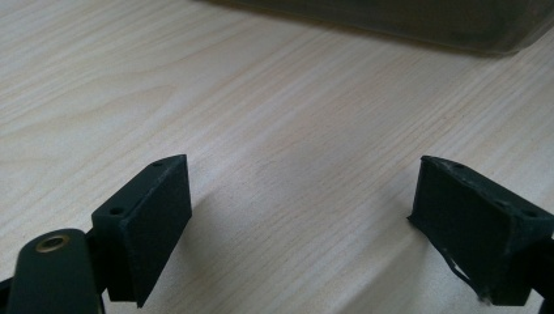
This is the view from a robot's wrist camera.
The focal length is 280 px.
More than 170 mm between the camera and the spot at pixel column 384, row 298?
no
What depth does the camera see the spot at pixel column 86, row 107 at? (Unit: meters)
approx. 0.128 m
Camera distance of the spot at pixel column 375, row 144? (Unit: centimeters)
approx. 11.7 cm
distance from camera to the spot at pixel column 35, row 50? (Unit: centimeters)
approx. 14.5 cm
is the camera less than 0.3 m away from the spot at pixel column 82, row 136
yes
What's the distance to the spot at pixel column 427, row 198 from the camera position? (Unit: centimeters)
approx. 8.6 cm
